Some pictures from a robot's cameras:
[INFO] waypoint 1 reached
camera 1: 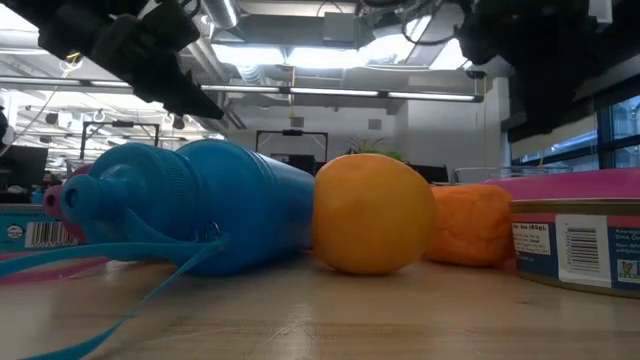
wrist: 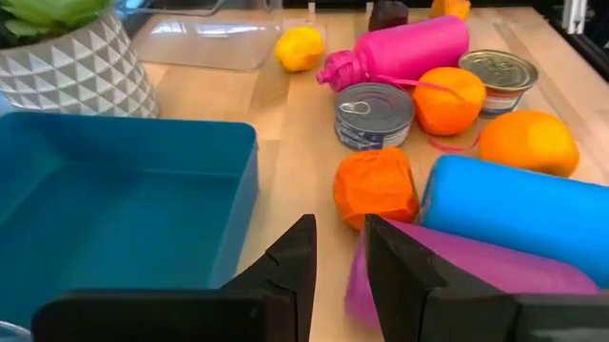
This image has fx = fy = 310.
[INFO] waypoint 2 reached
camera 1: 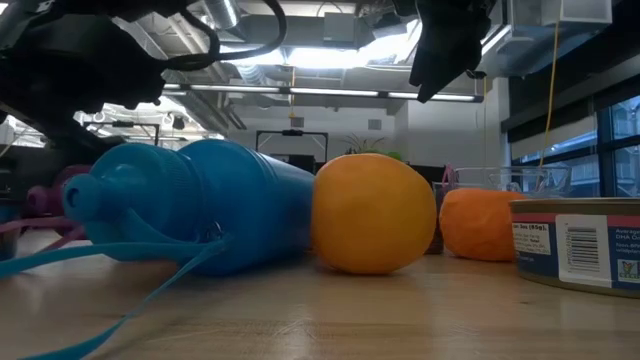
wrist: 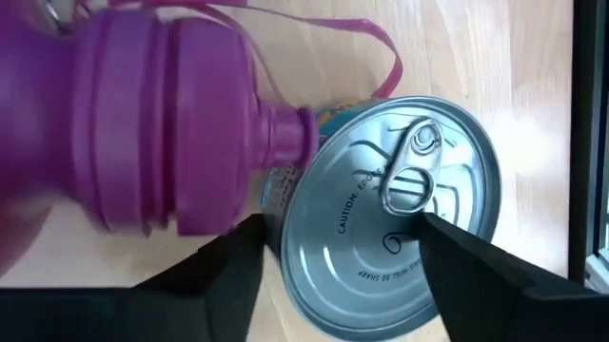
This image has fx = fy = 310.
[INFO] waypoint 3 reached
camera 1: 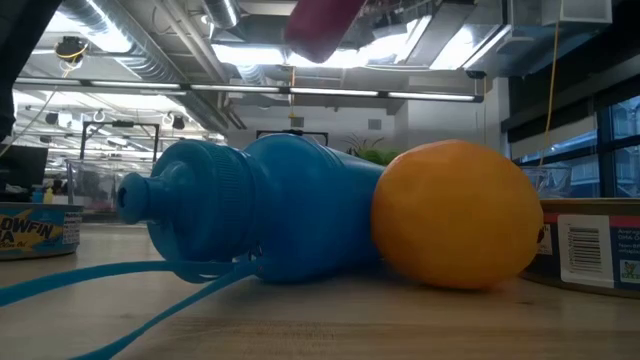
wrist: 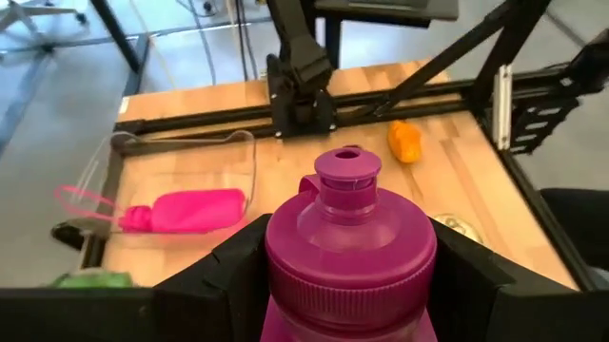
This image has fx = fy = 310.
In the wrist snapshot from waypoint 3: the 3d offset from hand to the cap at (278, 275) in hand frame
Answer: Left 18 millimeters; down 3 millimeters; back 23 millimeters.
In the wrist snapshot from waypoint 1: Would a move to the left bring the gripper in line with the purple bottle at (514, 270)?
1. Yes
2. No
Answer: 2
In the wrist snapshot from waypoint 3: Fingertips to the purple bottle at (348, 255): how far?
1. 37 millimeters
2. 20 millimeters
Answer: 2
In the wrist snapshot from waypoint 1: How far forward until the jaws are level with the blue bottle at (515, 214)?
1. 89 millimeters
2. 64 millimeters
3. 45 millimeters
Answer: 1
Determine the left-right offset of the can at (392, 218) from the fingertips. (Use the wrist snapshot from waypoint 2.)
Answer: Right 17 millimeters.
